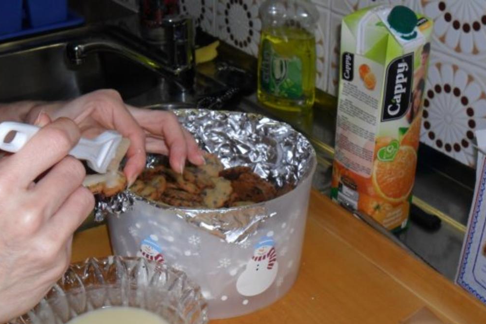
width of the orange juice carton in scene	7.9 centimeters
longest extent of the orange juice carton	20.5 centimeters
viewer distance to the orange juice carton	99.6 centimeters
